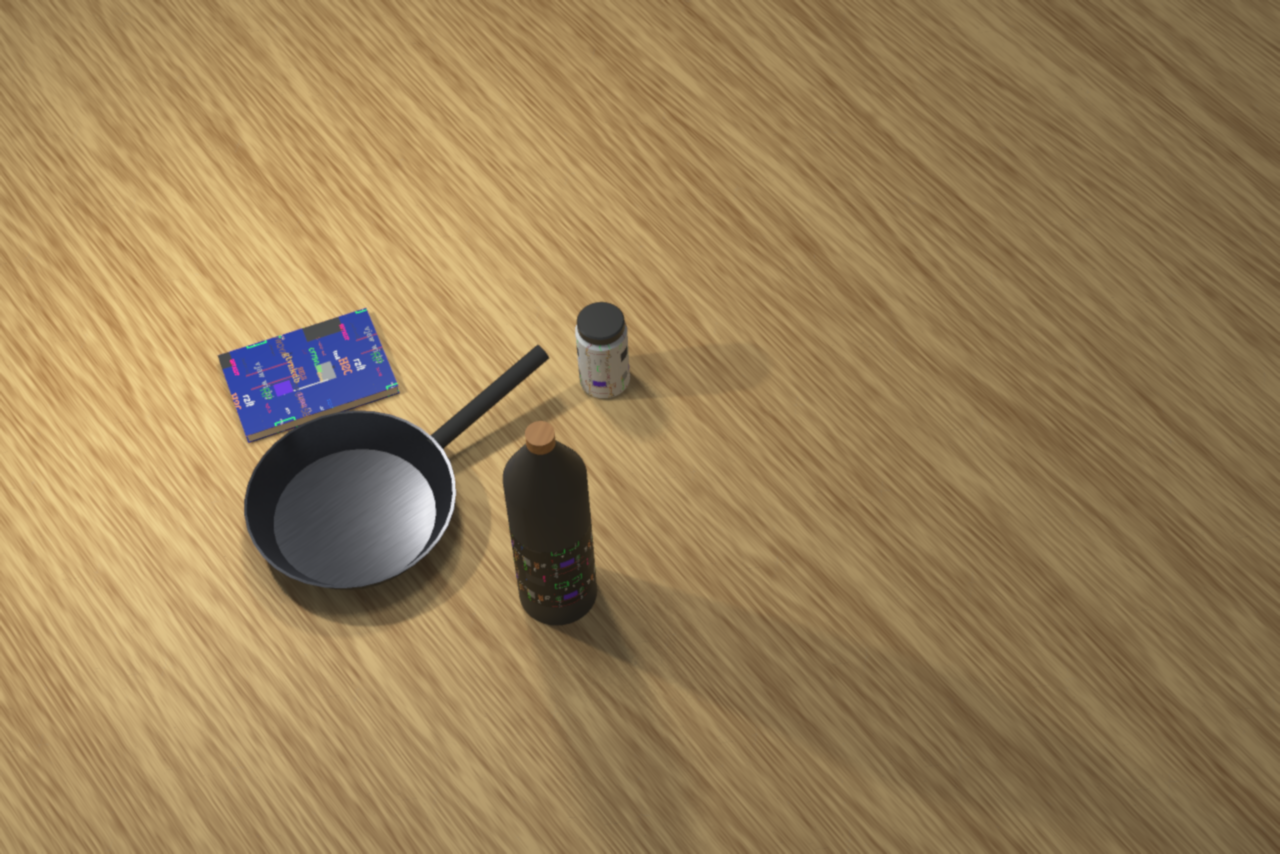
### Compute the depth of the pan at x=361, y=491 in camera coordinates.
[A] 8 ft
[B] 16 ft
A

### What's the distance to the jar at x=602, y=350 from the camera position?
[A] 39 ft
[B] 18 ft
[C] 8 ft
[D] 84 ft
C

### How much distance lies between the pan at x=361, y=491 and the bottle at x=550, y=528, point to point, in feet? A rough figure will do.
1 ft

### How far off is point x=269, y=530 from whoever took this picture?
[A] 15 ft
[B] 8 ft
B

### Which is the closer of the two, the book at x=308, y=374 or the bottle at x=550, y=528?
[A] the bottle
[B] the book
A

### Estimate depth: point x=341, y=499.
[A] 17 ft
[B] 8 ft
B

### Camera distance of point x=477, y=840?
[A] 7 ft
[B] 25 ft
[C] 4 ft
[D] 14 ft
A

